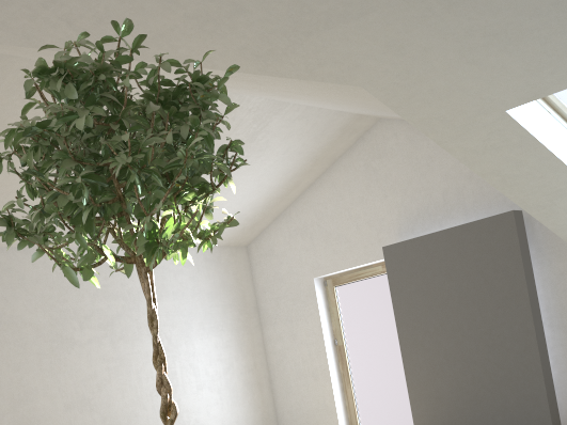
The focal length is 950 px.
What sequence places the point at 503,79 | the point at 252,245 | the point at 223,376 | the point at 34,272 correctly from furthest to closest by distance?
the point at 252,245, the point at 223,376, the point at 34,272, the point at 503,79

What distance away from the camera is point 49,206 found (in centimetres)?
261

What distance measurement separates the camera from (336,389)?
441 inches

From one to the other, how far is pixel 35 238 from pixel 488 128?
4492mm

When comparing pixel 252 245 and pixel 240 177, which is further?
pixel 252 245

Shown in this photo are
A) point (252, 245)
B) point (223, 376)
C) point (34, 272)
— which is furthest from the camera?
point (252, 245)

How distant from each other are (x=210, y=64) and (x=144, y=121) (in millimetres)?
3757

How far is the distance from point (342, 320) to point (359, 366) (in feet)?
1.96

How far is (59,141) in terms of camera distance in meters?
2.48

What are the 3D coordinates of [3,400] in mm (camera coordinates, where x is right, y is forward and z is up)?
(-2707, 9040, -1811)

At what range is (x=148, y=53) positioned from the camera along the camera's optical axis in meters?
6.27

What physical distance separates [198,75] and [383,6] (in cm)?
304

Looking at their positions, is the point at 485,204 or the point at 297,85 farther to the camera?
the point at 485,204

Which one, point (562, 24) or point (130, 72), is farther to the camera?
point (562, 24)

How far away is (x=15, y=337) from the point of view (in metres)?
9.33

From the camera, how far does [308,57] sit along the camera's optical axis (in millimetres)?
6154

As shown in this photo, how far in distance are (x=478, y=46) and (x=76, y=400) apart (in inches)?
228

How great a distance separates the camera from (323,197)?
37.2ft

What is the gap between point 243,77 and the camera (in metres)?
6.78

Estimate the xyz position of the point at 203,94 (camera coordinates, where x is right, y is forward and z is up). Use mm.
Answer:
(-230, 2813, 334)

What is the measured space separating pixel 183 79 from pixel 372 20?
3122mm

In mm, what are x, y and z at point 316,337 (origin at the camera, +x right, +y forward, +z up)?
(398, 11347, -1506)

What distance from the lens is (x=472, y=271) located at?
9604 millimetres
